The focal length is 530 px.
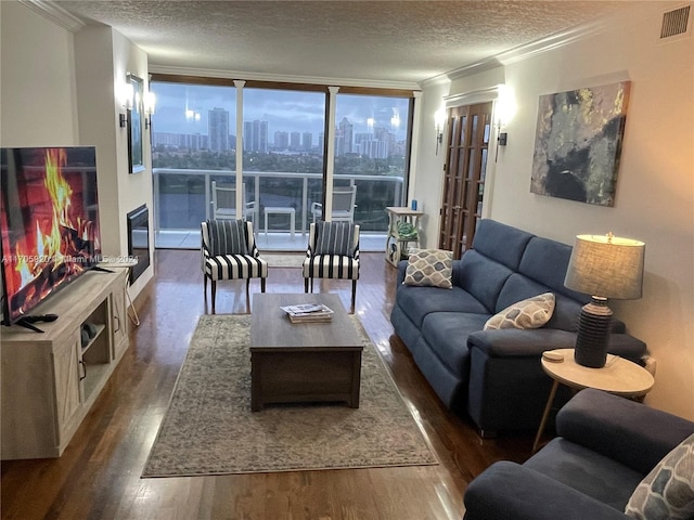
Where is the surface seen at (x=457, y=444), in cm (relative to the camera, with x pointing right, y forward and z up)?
(59, 285, -99)

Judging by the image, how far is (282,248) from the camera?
7613 millimetres

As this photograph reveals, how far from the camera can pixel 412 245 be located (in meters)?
7.23

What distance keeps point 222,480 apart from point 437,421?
1269 mm

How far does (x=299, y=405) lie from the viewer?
10.4 ft

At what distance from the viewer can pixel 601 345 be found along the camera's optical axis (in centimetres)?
255

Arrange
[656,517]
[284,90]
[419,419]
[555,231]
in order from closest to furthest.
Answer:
[656,517]
[419,419]
[555,231]
[284,90]

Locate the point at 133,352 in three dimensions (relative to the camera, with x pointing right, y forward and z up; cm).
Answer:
(-155, 386, -67)

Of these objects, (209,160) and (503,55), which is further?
(209,160)

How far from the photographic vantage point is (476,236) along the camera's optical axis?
4648 mm

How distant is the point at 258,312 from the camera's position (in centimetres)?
360

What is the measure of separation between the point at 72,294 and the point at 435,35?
3.04 metres

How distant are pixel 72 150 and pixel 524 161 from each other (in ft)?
10.9

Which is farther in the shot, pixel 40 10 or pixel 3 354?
pixel 40 10

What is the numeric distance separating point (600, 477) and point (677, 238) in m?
1.41

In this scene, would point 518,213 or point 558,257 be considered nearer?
point 558,257

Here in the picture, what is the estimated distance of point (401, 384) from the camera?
355cm

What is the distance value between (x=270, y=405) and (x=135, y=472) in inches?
34.2

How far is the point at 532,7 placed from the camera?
120 inches

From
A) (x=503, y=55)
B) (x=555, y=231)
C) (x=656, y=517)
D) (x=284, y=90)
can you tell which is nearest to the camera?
(x=656, y=517)

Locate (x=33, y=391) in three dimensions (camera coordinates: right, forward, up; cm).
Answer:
(-147, 248, -62)

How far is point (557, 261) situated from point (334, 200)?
14.7 ft

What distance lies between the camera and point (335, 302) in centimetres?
388
